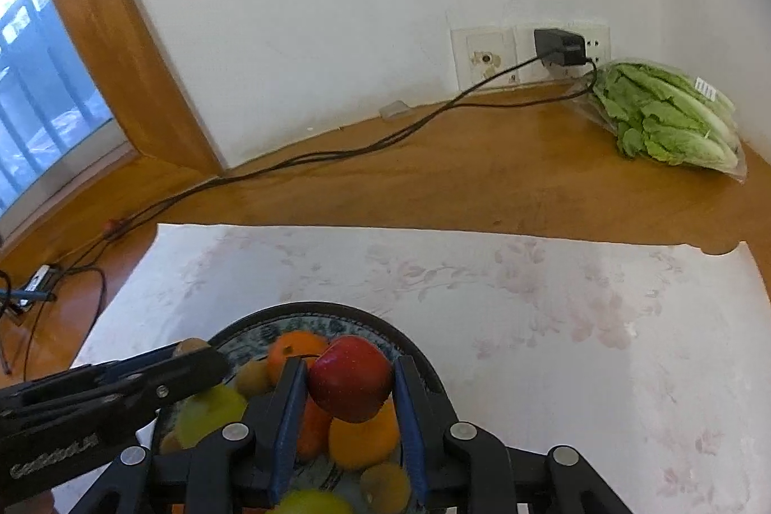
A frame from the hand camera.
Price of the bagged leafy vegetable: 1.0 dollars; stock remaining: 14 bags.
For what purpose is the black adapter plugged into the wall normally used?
It is normally used to supply electrical power to a device.
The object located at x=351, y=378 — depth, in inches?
The depth is 4.2 in.
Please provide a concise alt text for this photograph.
A black robotic gripper holds a round fruit above a plate of assorted fruit, with a bagged leafy vegetable near the wall behind.
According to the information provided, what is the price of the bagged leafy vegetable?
The price of the bagged leafy vegetable is 1.0 dollars.
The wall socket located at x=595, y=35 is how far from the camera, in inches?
Depth: 12.1 in.
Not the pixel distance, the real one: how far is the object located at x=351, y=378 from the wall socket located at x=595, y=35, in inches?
Straight line: 21.8 in.
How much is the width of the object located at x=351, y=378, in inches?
Best guess: 1.0 in.
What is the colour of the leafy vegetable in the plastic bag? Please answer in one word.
Green
